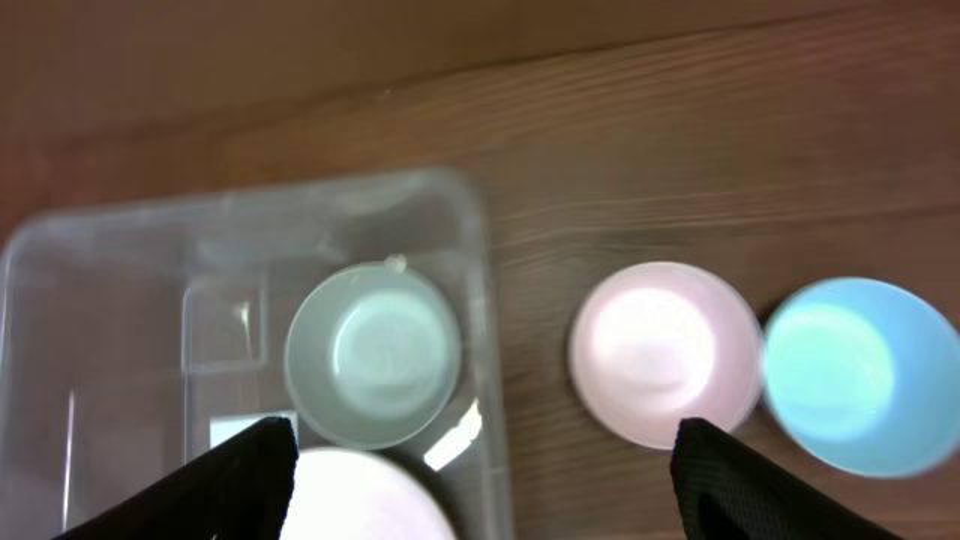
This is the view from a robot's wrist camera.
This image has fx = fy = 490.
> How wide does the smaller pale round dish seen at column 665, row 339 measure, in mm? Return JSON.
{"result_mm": 125}
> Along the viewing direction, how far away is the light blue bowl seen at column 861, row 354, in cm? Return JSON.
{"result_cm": 34.3}
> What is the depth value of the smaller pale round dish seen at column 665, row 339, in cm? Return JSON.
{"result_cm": 35.9}
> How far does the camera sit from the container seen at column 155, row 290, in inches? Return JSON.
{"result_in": 16.2}
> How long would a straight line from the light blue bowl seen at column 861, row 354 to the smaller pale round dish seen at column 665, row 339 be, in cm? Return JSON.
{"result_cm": 13.6}
